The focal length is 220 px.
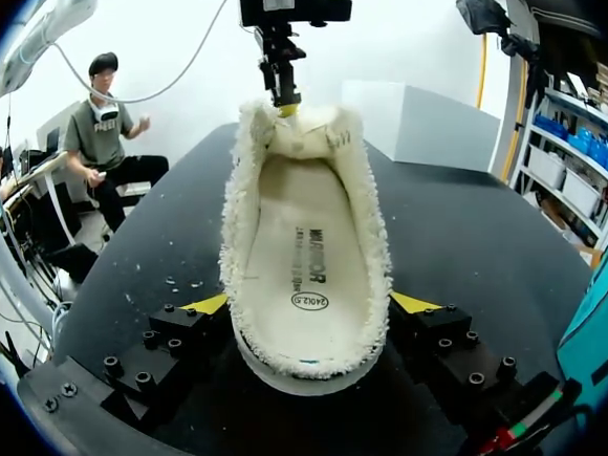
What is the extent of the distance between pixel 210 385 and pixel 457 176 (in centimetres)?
45.1

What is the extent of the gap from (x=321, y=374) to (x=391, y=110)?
405 mm

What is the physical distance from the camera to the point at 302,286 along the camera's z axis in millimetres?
108

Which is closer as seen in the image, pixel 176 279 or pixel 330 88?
pixel 176 279

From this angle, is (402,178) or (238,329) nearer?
(238,329)

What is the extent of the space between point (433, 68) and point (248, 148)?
1784 mm

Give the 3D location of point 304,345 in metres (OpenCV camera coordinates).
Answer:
(0.000, 0.046, 0.078)

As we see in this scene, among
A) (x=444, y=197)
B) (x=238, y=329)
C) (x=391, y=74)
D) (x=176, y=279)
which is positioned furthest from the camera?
(x=391, y=74)

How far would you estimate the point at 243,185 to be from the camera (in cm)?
9.6

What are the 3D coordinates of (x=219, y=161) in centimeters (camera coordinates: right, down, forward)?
(-13.6, -10.4, 32.6)

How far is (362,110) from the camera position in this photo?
1.524ft

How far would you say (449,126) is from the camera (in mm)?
320

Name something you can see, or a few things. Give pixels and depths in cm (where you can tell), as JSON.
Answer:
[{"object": "shoe", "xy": [306, 233], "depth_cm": 14.5}, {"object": "tongue", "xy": [322, 131]}]

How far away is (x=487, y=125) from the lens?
1.036 ft

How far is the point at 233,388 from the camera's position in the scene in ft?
0.277

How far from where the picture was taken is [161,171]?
1159 millimetres

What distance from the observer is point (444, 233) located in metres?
0.191

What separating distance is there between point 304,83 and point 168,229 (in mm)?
1409
